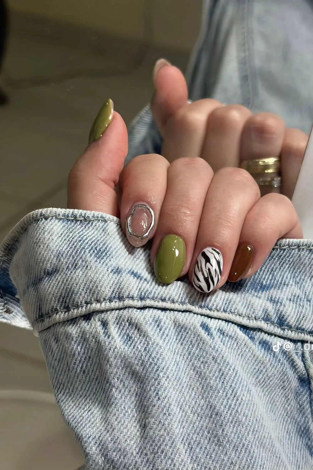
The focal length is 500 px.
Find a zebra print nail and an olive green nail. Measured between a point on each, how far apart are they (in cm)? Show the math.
Zebra print nail: pixel (207, 269), depth ≈ 14.6 cm
Olive green nail: pixel (170, 259), depth ≈ 14.7 cm
Offset across the image ≈ 1.2 cm
Depth offset = 14.7 − 14.6 = 0.1 cm
Distance = √(offset across the image² + depth offset²) = √(1.2² + 0.1²) = 1.2 cm
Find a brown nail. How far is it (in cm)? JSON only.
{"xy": [241, 262], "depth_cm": 15.2}
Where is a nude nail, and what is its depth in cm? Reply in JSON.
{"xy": [140, 224], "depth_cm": 15.1}
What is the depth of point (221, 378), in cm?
13.8
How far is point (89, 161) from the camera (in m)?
0.168
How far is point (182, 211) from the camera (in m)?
0.153
